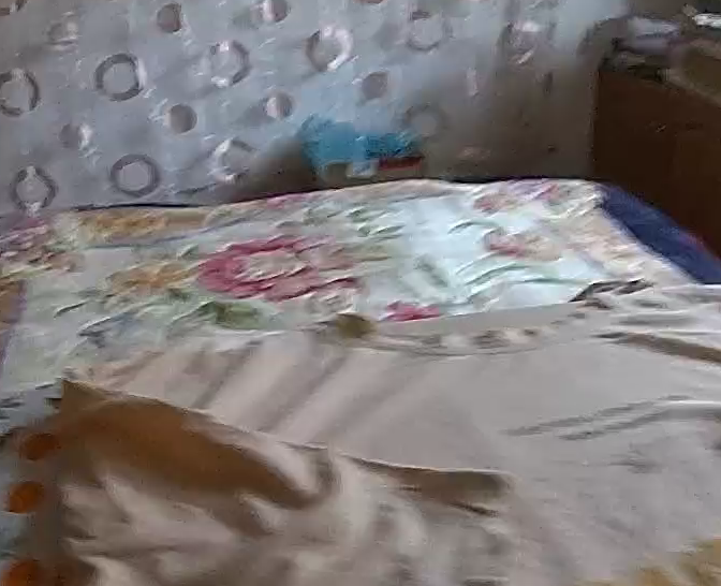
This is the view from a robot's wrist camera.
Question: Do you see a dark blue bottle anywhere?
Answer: no

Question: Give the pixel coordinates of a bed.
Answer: (31, 470)

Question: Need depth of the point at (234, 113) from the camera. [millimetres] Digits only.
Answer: 1896

